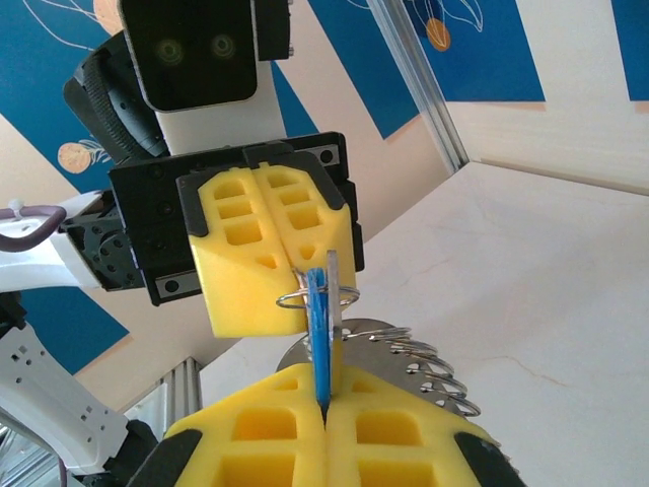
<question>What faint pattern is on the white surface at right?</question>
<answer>Veining</answer>
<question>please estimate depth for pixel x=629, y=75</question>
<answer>460 mm</answer>
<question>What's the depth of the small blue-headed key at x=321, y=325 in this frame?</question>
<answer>71 mm</answer>
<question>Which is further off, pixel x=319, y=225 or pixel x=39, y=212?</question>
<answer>Pixel x=39, y=212</answer>
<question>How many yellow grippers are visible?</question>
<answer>There are two yellow grippers.</answer>
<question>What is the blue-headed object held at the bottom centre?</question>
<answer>Key</answer>
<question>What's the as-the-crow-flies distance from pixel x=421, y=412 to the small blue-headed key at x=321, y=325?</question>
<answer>23 mm</answer>
